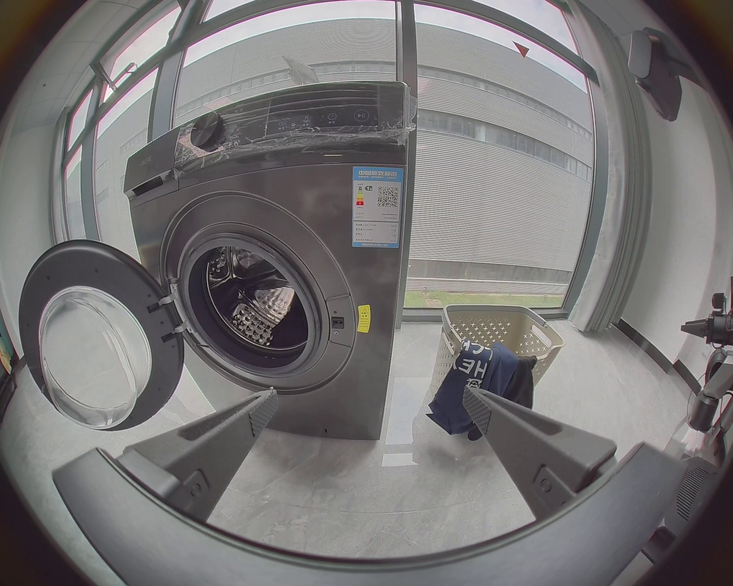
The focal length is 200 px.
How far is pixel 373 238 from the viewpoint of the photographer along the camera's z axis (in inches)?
10.78

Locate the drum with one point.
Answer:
(253,306)

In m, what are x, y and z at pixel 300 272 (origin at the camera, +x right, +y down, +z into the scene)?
(-0.109, -0.033, 0.311)

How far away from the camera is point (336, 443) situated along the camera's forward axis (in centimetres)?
53.5

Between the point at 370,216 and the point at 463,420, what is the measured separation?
1.749ft

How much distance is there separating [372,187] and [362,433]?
61.6 cm

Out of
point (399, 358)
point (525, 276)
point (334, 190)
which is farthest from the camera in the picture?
point (525, 276)

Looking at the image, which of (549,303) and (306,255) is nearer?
(306,255)

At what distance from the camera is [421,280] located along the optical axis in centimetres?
116.1

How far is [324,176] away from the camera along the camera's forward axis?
0.238 metres

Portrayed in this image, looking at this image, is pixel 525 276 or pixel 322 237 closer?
pixel 322 237

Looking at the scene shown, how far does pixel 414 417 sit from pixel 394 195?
69.4 cm

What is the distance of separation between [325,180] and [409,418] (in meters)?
0.733

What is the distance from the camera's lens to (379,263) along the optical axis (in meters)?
0.290

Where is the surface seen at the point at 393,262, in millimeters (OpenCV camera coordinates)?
(36, -45, 288)

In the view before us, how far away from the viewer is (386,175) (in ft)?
0.778

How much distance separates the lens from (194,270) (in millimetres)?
326

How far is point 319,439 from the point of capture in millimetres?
541
